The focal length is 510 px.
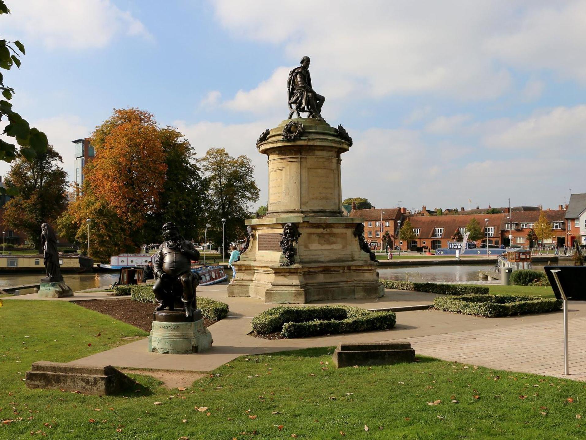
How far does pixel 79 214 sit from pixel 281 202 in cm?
3277

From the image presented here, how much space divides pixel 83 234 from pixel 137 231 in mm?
4985

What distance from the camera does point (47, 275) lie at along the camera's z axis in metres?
21.3

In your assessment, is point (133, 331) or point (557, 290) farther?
point (133, 331)

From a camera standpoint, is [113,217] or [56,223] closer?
[113,217]

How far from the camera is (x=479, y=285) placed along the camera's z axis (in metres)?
24.3

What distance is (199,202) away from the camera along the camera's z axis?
50.9m

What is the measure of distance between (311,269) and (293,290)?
44.4 inches

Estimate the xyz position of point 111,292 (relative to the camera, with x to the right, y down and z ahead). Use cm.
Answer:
(-820, 329, 2319)

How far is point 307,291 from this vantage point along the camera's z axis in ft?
55.8

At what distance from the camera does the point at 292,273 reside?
674 inches

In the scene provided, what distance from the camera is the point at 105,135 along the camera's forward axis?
155 ft

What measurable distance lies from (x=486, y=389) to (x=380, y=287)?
11.7 meters

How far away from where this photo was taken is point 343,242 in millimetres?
18565

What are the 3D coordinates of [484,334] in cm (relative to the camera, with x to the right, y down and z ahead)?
(433, 258, 1156)

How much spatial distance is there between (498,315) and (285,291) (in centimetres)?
655

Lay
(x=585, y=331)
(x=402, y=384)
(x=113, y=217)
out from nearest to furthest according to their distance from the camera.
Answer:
(x=402, y=384)
(x=585, y=331)
(x=113, y=217)

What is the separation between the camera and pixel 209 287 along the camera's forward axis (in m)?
25.1

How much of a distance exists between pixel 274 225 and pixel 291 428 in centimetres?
1292

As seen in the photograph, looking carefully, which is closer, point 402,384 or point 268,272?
point 402,384

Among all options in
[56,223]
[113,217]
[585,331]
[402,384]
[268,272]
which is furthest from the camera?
[56,223]

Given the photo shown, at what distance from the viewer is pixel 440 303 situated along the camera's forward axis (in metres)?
15.8

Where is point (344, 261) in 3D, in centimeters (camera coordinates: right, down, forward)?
(184, 148, 1835)
